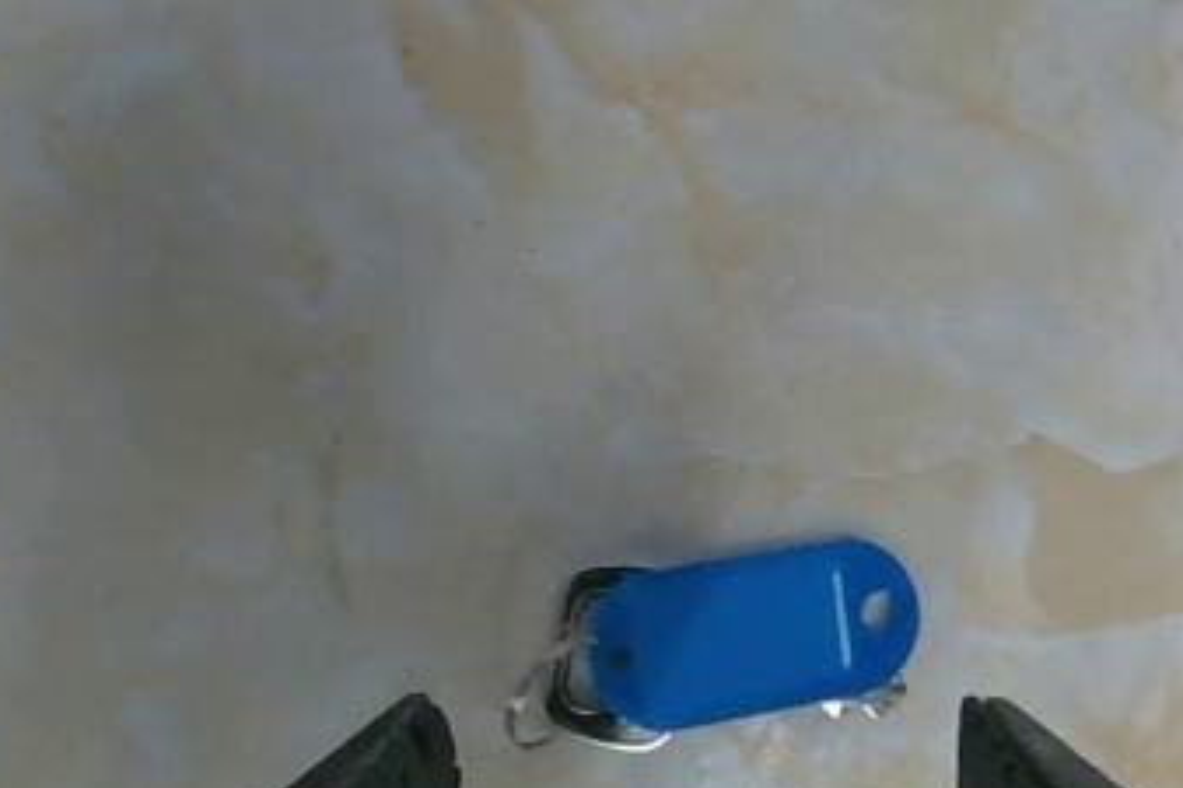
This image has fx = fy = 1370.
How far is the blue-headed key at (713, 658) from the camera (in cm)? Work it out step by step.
Real size ~ 2.2 cm
Edge pixels: (701, 562), (721, 721)
Apparent size = sqrt((721 - 701)**2 + (721 - 562)**2) = 160 px
Depth = focal length * real size / apparent size = 1370 * 2.2 / 160 = 18.8 cm
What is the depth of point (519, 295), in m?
0.177
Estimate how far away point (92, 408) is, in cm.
16.2
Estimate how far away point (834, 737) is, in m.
0.198
